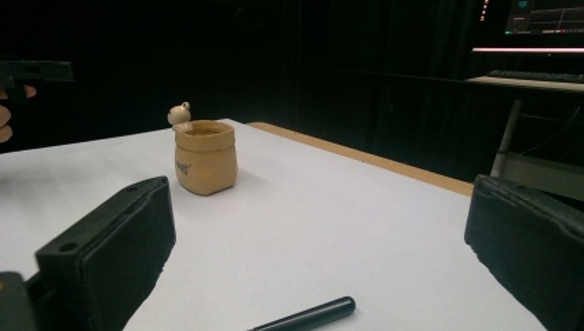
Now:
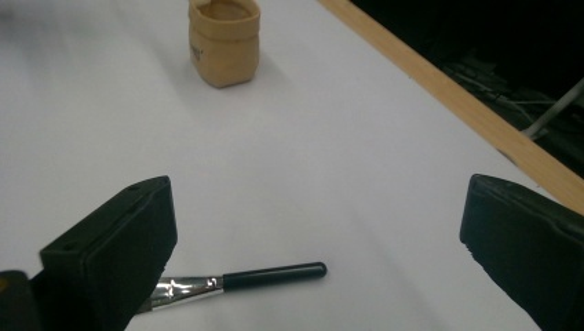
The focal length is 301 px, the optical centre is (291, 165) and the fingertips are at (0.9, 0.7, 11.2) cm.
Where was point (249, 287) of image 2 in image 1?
out of view
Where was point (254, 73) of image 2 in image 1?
[235, 181]
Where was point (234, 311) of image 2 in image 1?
out of view
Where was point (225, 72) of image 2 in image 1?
[212, 178]
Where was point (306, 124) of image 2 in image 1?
[293, 207]
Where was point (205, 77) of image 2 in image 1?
[193, 189]
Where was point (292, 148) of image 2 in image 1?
[287, 224]
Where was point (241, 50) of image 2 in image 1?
[223, 158]
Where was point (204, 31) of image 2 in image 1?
[190, 146]
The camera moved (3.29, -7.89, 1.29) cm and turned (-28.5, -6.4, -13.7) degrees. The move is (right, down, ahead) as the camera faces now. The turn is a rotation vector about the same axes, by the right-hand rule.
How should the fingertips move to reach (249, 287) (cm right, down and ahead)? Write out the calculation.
Match in image 1: out of view, so can't triangulate
Depth ≈ 20.3 cm
Right of the camera = (x - centre x) · depth / focal length = (249 - 291) · 20.3 / 301 = -2.8 cm
Down from the camera = (y - centre y) · depth / focal length = (287 - 165) · 20.3 / 301 = 8.2 cm
From the fingertips = (right, down, depth) - fingertips = (-2.8, 8.2, 20.3) - (0.9, 0.7, 11.2) = (-3.7, 7.5, 9.1) cm
Would closing now pinch that exact spot? no
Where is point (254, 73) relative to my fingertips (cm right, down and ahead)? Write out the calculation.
Match in image 1: (235, 181)
Lens distortion: small
Without the rotation = (235, 181) rotated by (28.5, 6.4, 13.7) degrees = (282, 12)
Disparity in y = 12 - 73 = -61 px
Pixels from centre = 12 - 165 = -153 px
Depth = (focal length · move down - pixels from centre · move ahead) / disparity = (301 · (-7.89) - (-153) · 1.29) / (-61) = (-2374.89 - (-197.37)) / (-61) = -2177.52 / (-61) = 35.7 cm
Right of the camera = (x - centre x) · depth / focal length = (254 - 291) · 35.7 / 301 = -4.4 cm
Down from the camera = (y - centre y) · depth / focal length = (73 - 165) · 35.7 / 301 = -10.9 cm
From the fingertips = (right, down, depth) - fingertips = (-4.4, -10.9, 35.7) - (0.9, 0.7, 11.2) = (-5.3, -11.6, 24.5) cm
Would closing now pinch that exact spot? no
